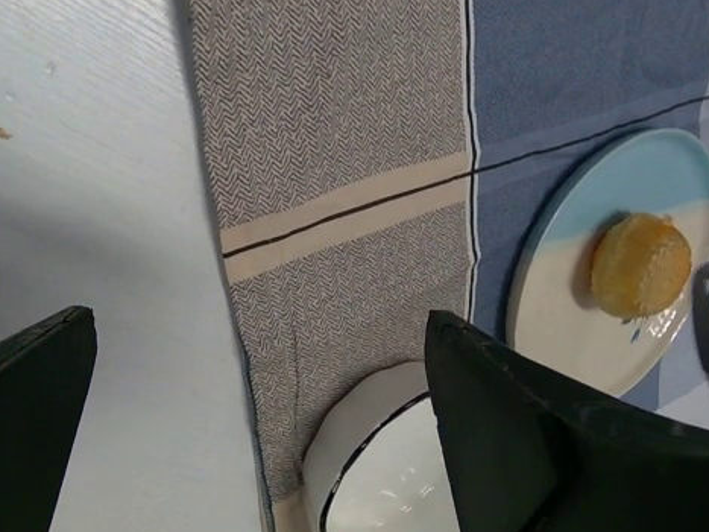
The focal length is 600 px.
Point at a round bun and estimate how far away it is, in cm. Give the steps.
Location: (642, 257)
Edge pixels: (641, 213), (641, 316)
Span in pixels = 316 - 213 = 103 px
True span ≈ 6.4 cm
Depth = focal length · true span / span in pixels = 600 · 6.4 / 103 = 37.3 cm
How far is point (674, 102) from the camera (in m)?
0.388
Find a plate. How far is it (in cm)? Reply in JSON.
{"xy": [656, 172], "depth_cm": 39.4}
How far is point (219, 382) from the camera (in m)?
0.294
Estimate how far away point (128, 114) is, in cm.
23.4
